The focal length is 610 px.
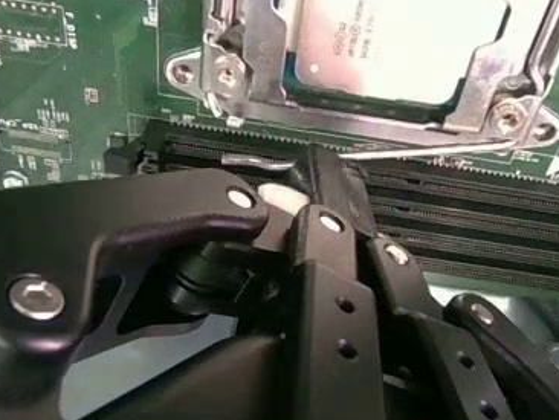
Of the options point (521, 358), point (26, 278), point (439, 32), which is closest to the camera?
point (26, 278)

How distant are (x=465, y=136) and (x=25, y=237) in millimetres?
118

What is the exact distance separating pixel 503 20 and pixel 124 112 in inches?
3.95

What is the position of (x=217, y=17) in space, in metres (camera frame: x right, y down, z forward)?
(-0.014, -0.045, 0.140)

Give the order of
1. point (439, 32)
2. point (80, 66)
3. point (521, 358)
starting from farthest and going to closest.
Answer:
point (80, 66) → point (439, 32) → point (521, 358)

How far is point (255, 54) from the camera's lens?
14.5 centimetres

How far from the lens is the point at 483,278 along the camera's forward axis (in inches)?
7.63

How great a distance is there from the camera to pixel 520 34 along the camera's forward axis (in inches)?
5.33

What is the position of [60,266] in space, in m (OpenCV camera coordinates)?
(-0.028, 0.007, 0.076)

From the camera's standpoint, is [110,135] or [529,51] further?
[110,135]

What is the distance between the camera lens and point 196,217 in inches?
3.93

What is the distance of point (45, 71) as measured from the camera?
16.3cm

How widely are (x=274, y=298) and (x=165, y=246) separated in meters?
0.02

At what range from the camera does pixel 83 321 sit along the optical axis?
0.07m

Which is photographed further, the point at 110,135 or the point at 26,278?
the point at 110,135

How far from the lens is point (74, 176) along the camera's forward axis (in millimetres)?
186

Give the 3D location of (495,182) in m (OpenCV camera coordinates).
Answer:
(0.061, -0.008, 0.169)

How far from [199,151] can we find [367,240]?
6.2cm

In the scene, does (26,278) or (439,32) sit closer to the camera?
(26,278)

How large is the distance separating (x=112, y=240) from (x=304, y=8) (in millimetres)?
76

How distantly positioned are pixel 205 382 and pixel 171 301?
34mm

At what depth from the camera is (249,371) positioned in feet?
0.27

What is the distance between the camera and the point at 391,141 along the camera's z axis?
0.17 metres
